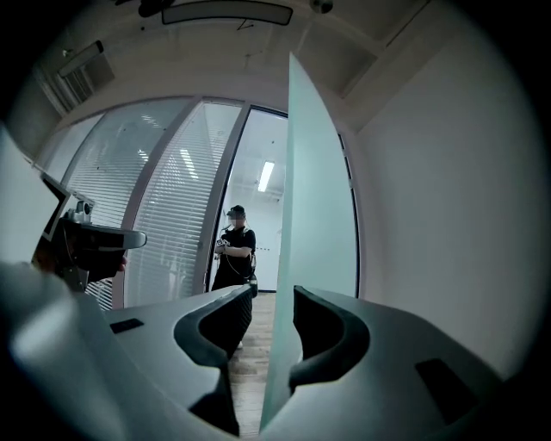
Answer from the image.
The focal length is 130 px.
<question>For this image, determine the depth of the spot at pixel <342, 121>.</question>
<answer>The depth is 114.0 cm.</answer>
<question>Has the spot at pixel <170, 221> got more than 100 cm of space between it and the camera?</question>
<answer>No</answer>
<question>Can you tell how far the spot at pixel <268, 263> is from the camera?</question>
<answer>I'd estimate 408.2 cm.</answer>
